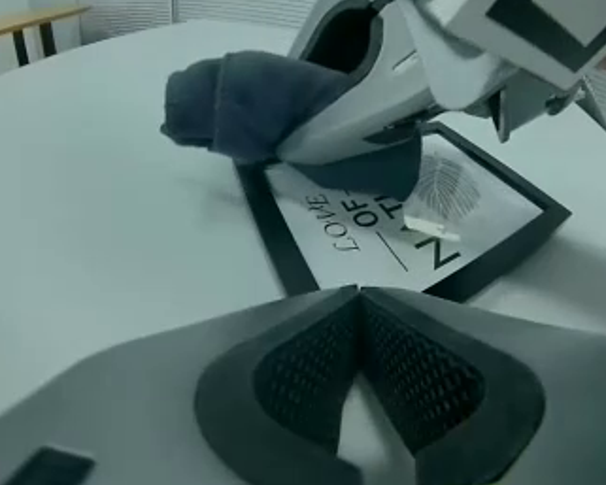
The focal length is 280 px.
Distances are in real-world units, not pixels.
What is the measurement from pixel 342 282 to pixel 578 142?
14.90 inches

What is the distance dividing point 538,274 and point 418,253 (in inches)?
2.96

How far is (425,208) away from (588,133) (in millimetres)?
380

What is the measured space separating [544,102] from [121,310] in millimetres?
208

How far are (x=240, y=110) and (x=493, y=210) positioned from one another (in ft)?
0.548

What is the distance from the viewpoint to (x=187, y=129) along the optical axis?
0.129m

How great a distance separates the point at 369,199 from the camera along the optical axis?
170 millimetres

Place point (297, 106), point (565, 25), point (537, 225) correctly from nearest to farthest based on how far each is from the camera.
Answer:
point (565, 25), point (297, 106), point (537, 225)

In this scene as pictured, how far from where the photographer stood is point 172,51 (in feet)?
1.322

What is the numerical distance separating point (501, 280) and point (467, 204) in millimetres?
57

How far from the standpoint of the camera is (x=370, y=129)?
0.117 metres

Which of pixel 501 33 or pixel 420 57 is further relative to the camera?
pixel 420 57

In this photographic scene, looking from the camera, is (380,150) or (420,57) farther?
(380,150)

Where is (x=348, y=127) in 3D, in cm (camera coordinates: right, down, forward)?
(2.0, -5.2, 12.1)

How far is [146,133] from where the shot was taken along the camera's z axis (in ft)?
0.734

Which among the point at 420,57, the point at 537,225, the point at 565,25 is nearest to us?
the point at 565,25

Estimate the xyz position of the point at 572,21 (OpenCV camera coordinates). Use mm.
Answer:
(81, -61, 44)

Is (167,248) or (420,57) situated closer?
(420,57)

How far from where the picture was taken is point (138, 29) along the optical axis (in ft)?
4.408

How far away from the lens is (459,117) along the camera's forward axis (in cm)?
26.8

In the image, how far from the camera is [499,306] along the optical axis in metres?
0.124

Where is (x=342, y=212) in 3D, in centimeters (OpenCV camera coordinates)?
(2.2, -1.7, 16.1)

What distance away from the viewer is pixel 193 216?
16.5cm
